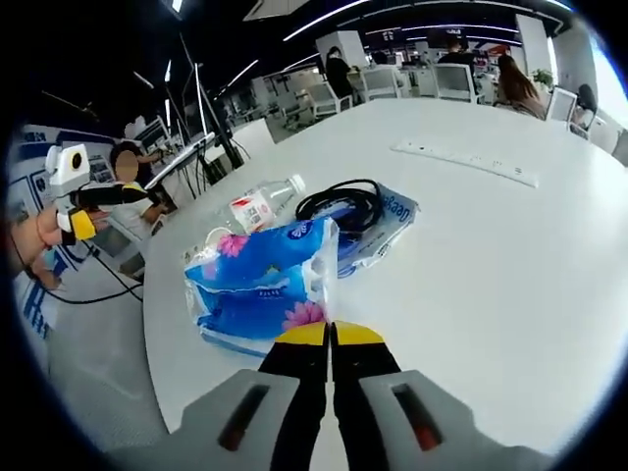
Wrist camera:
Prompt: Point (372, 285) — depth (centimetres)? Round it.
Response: It's 19 centimetres away.

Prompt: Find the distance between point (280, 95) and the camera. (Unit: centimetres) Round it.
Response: Depth: 437 centimetres.

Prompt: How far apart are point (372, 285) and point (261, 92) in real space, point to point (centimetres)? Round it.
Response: That's roughly 595 centimetres.

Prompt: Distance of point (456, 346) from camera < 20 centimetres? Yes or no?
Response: yes

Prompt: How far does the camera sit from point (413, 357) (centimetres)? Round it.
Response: 12 centimetres, roughly.

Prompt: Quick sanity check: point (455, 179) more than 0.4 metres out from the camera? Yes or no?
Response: no

